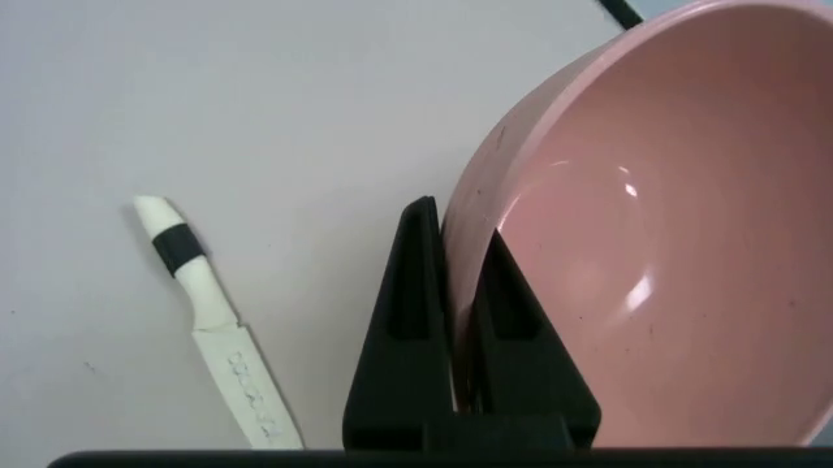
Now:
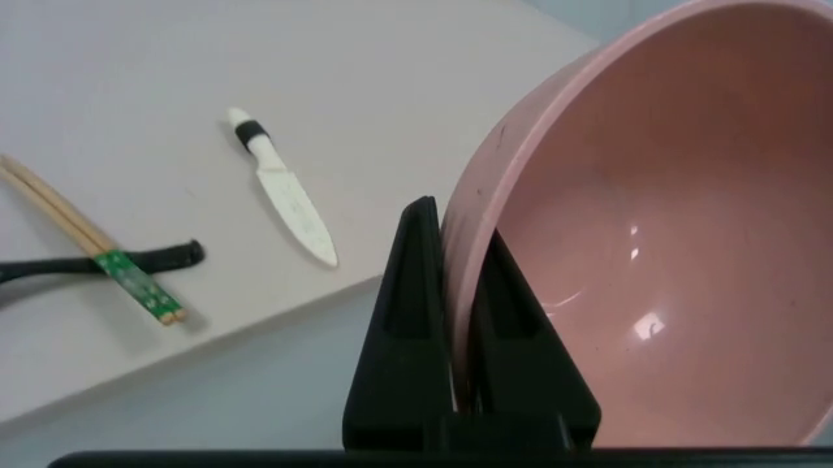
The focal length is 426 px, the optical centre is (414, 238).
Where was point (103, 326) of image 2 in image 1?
out of view
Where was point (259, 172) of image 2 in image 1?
[200, 337]
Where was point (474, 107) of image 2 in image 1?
hidden
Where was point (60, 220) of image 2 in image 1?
out of view
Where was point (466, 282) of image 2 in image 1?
moved
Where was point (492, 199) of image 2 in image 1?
moved
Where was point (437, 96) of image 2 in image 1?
[445, 129]
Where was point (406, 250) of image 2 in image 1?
on the gripper
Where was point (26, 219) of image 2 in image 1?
out of view
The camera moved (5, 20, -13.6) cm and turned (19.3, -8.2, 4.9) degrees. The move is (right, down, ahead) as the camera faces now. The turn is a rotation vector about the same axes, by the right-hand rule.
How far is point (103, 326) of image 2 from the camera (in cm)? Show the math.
Match in image 1: out of view, so can't triangulate
Depth by eye: about 25.3 cm
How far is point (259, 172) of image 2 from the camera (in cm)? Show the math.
Match in image 1: (200, 337)
Lens distortion: small
Without the rotation = (200, 337) rotated by (-19.3, 8.2, -4.9) degrees = (262, 514)
Parallax in y = 514 - 172 = 342 px
Pixels from centre = 514 - 238 = 276 px
Depth = (focal length * move down - pixels from centre * move ahead) / parallax = (426 * 20 - 276 * (-13.6)) / 342 = (8520 - (-3753.6)) / 342 = 12273.6 / 342 = 35.9 cm
